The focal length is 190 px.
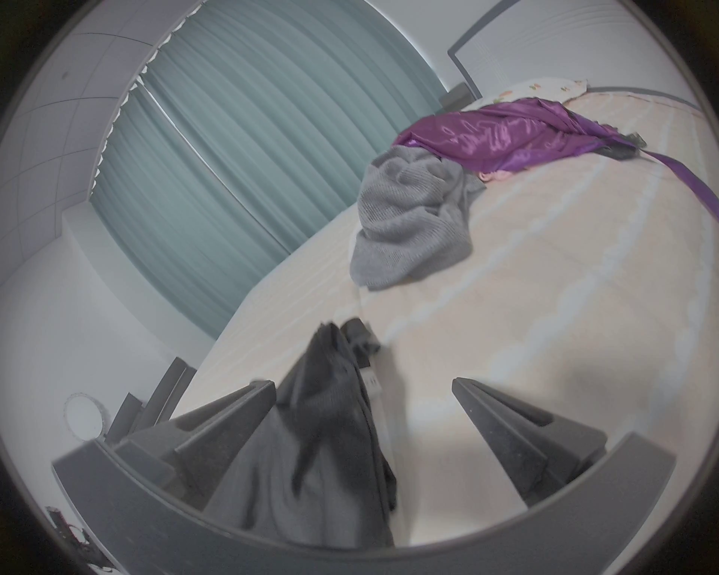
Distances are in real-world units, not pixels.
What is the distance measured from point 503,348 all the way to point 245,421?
138 millimetres

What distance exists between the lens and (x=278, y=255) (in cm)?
152.9

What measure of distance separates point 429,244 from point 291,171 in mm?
1401

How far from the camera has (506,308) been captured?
11.1cm

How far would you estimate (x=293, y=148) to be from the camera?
1110mm

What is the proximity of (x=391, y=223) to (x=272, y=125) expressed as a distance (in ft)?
4.813

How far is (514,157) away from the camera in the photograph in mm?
202

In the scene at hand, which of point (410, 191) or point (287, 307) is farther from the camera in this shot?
point (287, 307)

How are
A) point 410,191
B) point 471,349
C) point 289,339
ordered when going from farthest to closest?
point 289,339
point 410,191
point 471,349

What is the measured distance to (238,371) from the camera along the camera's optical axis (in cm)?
34.0

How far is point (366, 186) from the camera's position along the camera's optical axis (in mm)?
209

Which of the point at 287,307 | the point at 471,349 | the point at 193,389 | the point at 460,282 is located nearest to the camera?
the point at 471,349

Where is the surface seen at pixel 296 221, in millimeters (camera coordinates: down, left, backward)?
(-509, 475, -1391)

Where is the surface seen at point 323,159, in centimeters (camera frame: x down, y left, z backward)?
(-87.9, 24.3, -116.7)

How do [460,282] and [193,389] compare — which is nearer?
[460,282]

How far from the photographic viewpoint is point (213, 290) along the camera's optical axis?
1681 millimetres

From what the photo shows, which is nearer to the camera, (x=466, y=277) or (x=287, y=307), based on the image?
(x=466, y=277)

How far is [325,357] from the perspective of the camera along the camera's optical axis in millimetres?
114

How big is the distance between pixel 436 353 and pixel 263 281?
1252mm

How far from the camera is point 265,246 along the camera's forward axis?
147.9 cm

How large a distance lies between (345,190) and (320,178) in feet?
0.650

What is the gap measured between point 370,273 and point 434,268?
0.237ft

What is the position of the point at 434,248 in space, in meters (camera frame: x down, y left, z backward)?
(-0.035, -0.066, -0.161)
